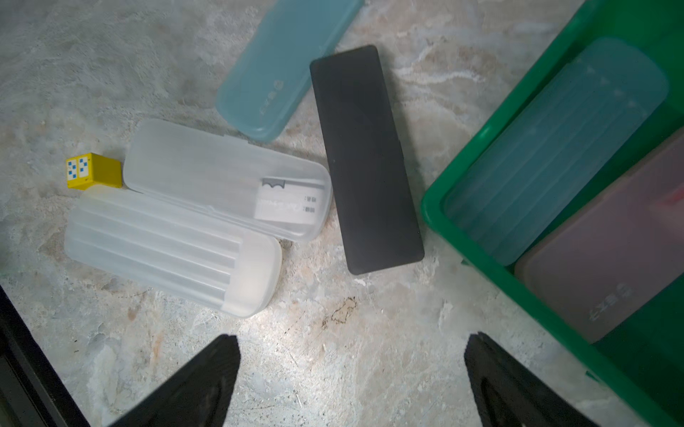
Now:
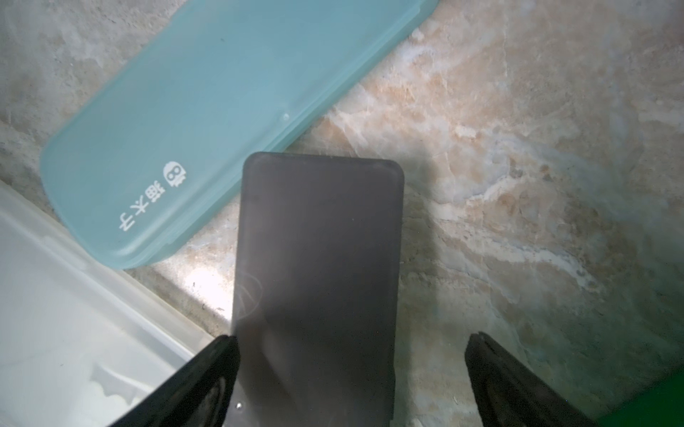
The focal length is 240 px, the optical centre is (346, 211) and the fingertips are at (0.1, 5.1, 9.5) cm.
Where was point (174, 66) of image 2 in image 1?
[267, 39]
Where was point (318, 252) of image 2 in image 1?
[349, 88]
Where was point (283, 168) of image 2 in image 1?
[326, 60]
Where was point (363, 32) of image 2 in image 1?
[343, 5]
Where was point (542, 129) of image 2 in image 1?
[436, 21]
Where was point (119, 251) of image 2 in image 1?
[261, 127]
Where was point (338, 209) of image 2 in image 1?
[353, 69]
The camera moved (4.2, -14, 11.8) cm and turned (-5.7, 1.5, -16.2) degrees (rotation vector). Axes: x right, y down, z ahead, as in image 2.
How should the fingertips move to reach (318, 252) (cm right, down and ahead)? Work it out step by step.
Same point in image 1: (349, 88)
Lens distortion: small, but non-square pixels can throw off triangulation
Depth by eye ≈ 9.7 cm
Right of the camera ≈ -1.1 cm
Down from the camera ≈ 1.5 cm
From the fingertips = (right, down, depth) - fingertips = (-1.1, 1.5, 9.7) - (0.1, 5.1, 9.5) = (-1.2, -3.6, 0.2) cm
If I closed now, would that point be between the fingertips? no
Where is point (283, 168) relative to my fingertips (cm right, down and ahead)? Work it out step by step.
Same point in image 1: (326, 60)
Lens distortion: small, but non-square pixels can throw off triangulation
Depth by eye ≈ 9.9 cm
Right of the camera ≈ -2.6 cm
Down from the camera ≈ -1.6 cm
From the fingertips = (right, down, depth) - fingertips = (-2.6, -1.6, 9.9) - (0.1, 5.1, 9.5) = (-2.7, -6.7, 0.4) cm
If I closed now, would that point be between the fingertips? no
